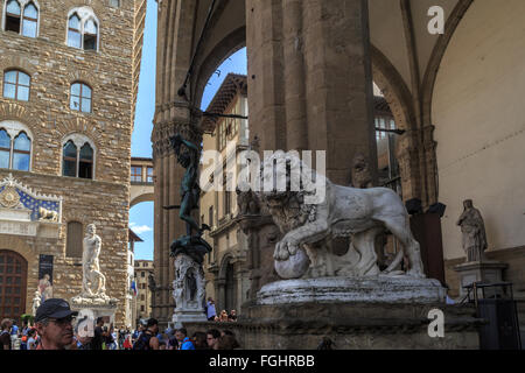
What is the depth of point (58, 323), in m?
2.665
